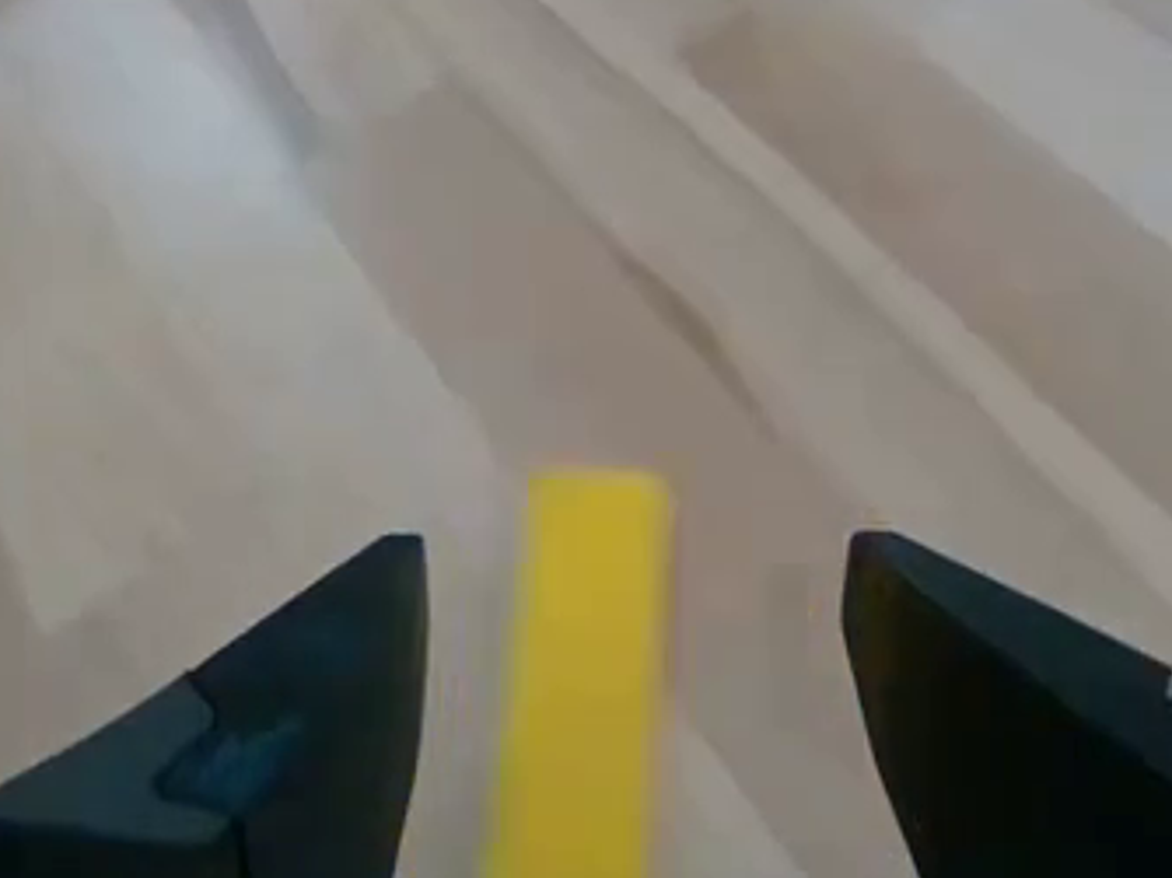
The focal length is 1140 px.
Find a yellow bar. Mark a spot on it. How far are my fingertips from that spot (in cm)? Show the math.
Where the fingertips would meet: at (635, 605), depth ≈ 10.9 cm
Yellow bar: at (565, 865), depth ≈ 17.2 cm
Ahead = object depth - fingertip depth = 17.2 - 10.9 = 6.3 cm
Right of the fingertips ≈ -0.4 cm
Down from the fingertips ≈ 5.0 cm
Distance = √(ahead² + right² + down²) = √(6.3² + (-0.4)² + 5.0²) = 8.1 cm
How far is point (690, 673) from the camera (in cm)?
20.2
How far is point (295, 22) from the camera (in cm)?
31.0
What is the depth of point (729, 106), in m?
0.275
